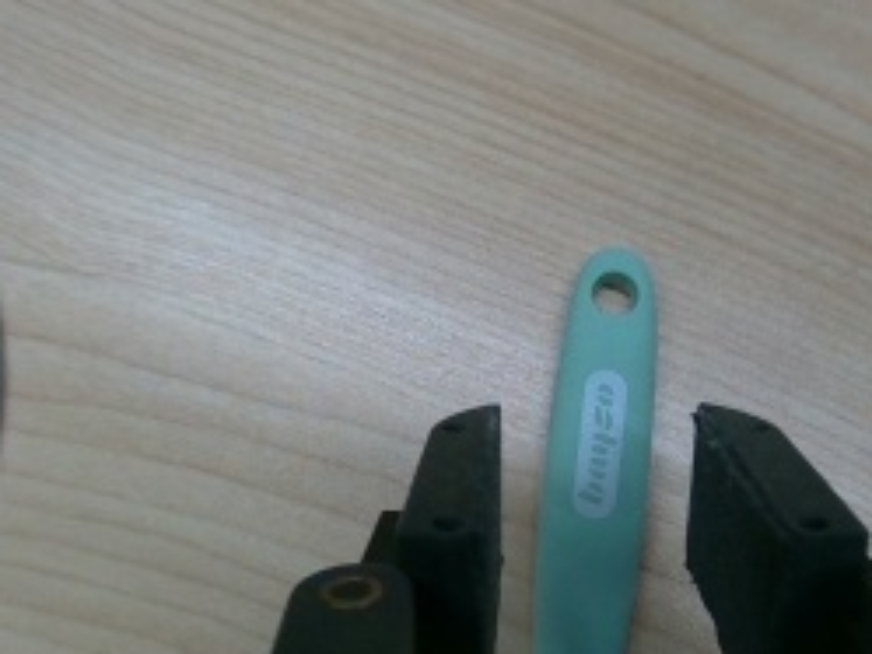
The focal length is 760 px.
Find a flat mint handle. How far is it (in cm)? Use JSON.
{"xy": [597, 526], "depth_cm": 12.9}
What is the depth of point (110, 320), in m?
0.138
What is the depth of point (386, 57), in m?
0.143
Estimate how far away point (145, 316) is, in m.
0.138
